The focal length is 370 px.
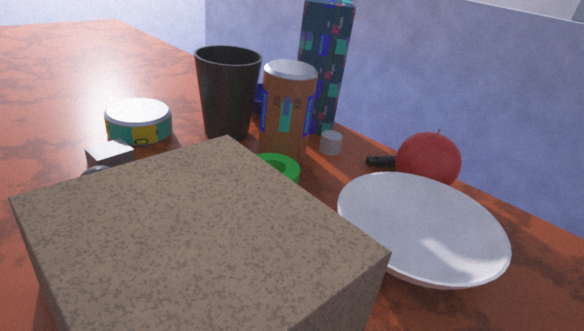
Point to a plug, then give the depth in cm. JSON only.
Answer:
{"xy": [381, 161], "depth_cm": 50.5}

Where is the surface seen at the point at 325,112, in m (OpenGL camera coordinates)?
(0.050, 0.078, -0.554)

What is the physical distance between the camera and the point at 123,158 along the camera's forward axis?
44.2 cm

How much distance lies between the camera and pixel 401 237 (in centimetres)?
39.0

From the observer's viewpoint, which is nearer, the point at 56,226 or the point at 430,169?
the point at 56,226

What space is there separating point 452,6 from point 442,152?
43.9 cm

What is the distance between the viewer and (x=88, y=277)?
0.203 meters

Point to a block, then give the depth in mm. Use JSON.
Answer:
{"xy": [109, 154], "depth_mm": 432}

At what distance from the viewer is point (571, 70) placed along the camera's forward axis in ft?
2.080

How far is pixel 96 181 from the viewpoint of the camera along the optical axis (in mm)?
274

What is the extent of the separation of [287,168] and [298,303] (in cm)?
25.5

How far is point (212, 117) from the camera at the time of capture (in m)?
0.500

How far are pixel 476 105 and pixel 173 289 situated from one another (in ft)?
2.398

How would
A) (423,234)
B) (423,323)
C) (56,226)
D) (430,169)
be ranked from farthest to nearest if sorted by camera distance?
(430,169), (423,234), (423,323), (56,226)

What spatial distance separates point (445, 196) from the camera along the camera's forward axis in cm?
42.1

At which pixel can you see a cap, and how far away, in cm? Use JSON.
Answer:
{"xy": [330, 142], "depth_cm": 51.6}

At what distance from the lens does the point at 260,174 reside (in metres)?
0.307

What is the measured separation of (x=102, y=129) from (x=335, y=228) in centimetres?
39.8

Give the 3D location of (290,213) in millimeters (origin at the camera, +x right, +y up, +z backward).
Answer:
(-1, -35, -269)

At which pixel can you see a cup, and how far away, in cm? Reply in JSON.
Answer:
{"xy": [227, 88], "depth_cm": 47.0}
